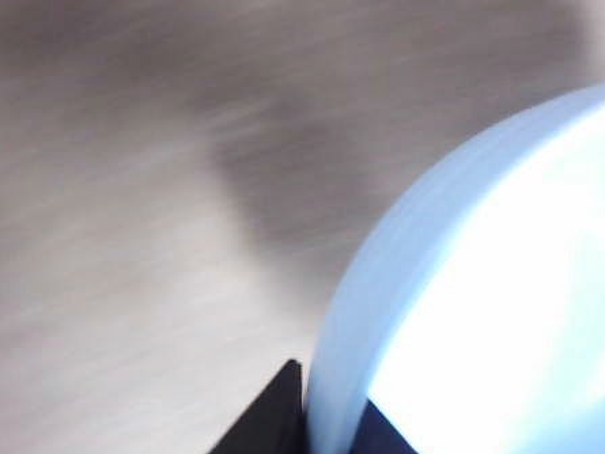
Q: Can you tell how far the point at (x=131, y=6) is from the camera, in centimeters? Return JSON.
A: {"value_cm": 17.6}
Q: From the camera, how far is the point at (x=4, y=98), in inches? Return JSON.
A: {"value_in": 6.8}
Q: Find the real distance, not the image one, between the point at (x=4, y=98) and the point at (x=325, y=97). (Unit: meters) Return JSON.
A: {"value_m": 0.092}
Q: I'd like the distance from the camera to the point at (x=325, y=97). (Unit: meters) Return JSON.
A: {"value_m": 0.193}
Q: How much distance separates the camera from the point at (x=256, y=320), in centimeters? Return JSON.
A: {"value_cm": 19.9}
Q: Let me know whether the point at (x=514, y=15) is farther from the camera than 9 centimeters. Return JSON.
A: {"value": true}
